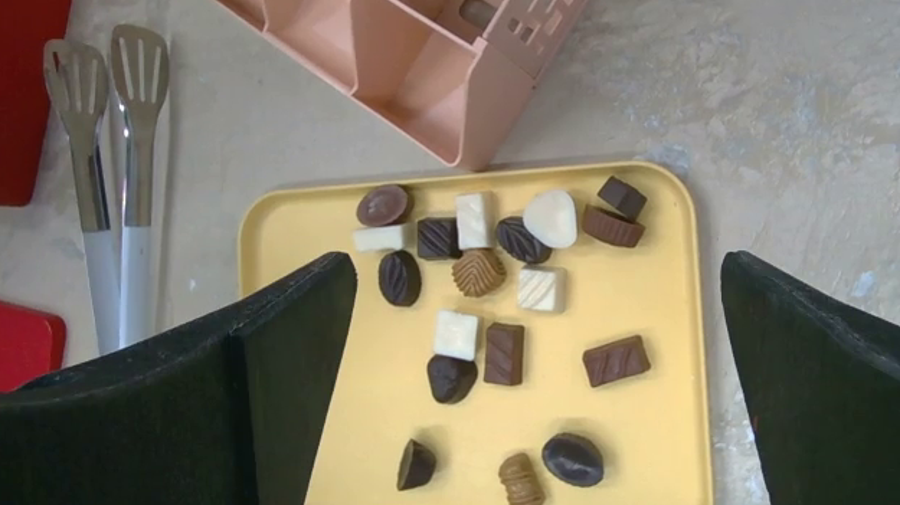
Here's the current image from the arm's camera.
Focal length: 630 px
To tow the tray seen at (635, 287) closer to the centre of the photo, which side of it should the rope be tied to, left or right?

left

Sorting detections by x ascending, would the tray seen at (635, 287) come before or after an object sitting exactly at the image centre?

after

